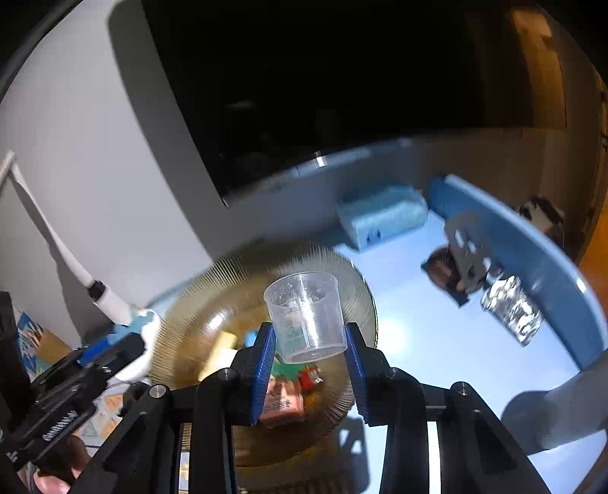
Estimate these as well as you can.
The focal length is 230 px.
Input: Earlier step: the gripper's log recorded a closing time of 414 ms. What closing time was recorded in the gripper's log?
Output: The recorded closing time was 414 ms.
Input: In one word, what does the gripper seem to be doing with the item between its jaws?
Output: Holding
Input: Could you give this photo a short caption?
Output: Gripper with a clear plastic cup
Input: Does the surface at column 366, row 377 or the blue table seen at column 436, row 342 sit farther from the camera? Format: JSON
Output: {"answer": "blue table seen at column 436, row 342"}
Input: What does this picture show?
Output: A black and blue gripper holds a clear plastic cup over a ribbed, amber-tinted bowl of small items, with a pale blue surface and a dark screen behind it.
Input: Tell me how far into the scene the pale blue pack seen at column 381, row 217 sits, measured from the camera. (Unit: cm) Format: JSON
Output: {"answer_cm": 33.3}
